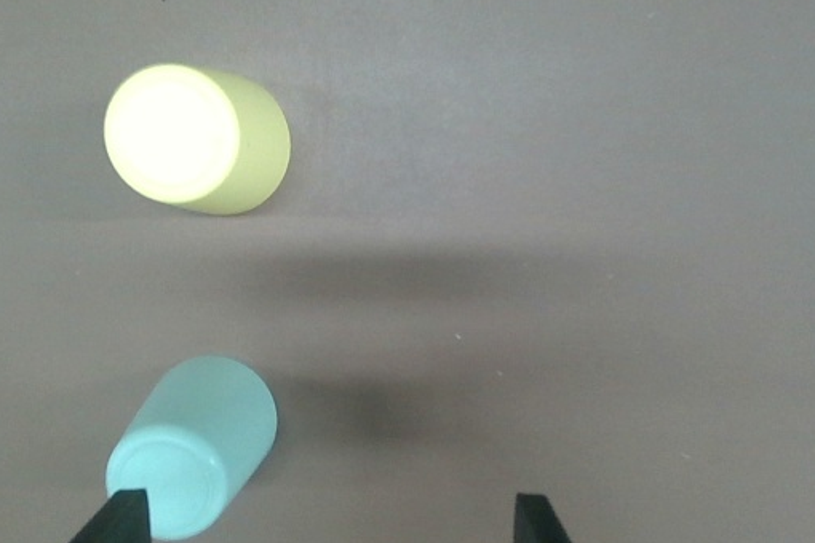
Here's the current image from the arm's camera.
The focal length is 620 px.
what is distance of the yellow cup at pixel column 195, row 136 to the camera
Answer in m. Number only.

0.253

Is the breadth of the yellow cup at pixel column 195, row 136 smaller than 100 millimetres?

Yes.

